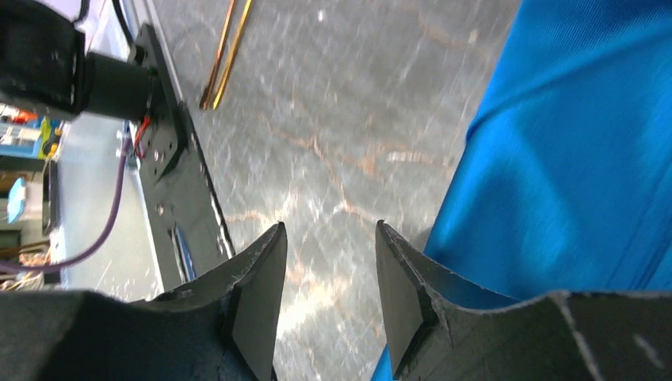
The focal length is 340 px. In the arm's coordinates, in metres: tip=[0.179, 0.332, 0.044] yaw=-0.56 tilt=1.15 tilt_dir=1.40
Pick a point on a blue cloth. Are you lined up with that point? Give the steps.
Blue cloth: pixel (554, 220)
Going straight down, the gripper lands at: (378, 230)
Offset right in the image ≈ 0.080 m
Offset up in the image ≈ 0.003 m
Image right, in the arm's axes = (cos(yaw), sin(yaw)) = (cos(-0.56), sin(-0.56)) = (0.847, -0.531)
Image up, in the arm's axes = (-sin(yaw), cos(yaw)) = (0.531, 0.847)
Move = offset right · image right + offset up · image up = 0.080 · (0.847, -0.531) + 0.003 · (0.531, 0.847) = (0.069, -0.040) m
Goal = tip + move = (0.179, 0.332) + (0.069, -0.040) = (0.248, 0.292) m
Distance to move = √(0.069² + (-0.040)²) = 0.080 m
Lined up (within 0.02 m)? 0.080 ≥ 0.02, so no
